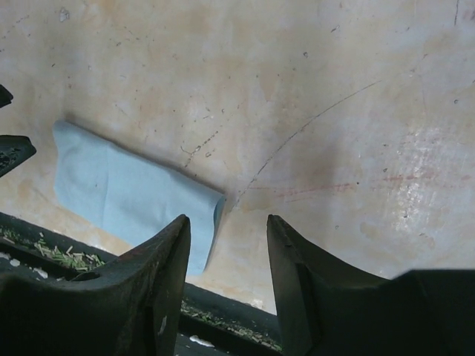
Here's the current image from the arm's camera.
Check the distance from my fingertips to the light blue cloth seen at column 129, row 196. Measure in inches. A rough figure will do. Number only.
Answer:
4
